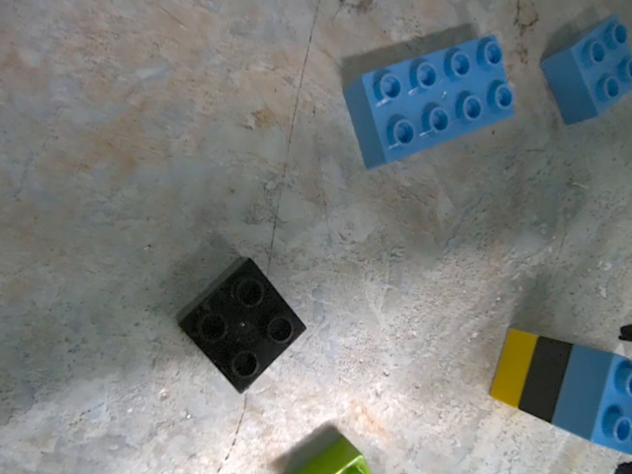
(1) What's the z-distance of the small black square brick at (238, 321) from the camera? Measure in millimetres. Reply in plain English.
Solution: Close to 165 millimeters.
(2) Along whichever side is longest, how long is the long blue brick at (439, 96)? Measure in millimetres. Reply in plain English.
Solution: About 66 millimeters, I think.
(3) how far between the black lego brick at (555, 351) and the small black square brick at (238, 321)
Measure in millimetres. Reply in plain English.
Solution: Around 132 millimeters, point to point.
